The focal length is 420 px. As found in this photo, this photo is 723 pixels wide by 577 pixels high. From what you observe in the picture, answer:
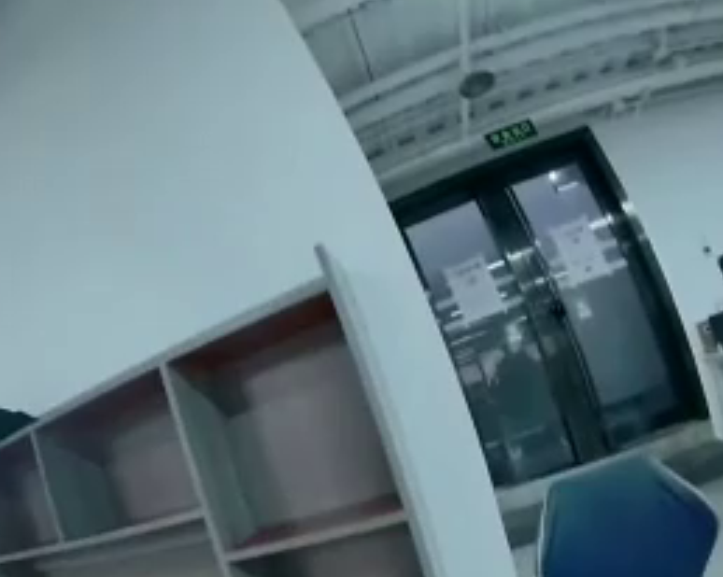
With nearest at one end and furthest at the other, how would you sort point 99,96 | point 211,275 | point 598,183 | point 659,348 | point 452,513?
point 452,513, point 211,275, point 99,96, point 659,348, point 598,183

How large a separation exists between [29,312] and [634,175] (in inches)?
149.28

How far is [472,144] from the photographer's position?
2.976 m

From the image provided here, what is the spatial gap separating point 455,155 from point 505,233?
706mm

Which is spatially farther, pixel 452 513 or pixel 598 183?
pixel 598 183

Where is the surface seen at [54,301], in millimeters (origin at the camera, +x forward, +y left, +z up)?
(737, 626, 6)

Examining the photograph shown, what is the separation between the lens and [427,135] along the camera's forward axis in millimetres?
3176

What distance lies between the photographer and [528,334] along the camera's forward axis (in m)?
3.123

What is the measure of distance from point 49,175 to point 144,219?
349 millimetres

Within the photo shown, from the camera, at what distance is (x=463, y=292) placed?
128.91 inches

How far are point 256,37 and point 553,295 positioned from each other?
2.914m

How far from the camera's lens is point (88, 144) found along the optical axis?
2.661 ft

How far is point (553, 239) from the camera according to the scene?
3.259 metres

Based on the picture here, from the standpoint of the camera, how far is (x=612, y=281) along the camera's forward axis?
3113 mm

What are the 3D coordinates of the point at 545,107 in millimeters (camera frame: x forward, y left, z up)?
(3002, -1300, 1304)

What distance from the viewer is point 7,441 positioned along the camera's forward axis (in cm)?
54.6

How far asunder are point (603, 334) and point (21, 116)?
11.451 feet

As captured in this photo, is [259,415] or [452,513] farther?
[259,415]

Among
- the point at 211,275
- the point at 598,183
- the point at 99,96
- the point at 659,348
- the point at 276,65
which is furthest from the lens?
the point at 598,183

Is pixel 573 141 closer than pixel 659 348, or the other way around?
pixel 659 348

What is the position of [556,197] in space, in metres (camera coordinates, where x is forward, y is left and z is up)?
(3.332, -1.505, 0.742)

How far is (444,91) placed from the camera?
94.27 inches

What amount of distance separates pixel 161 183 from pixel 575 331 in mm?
3072
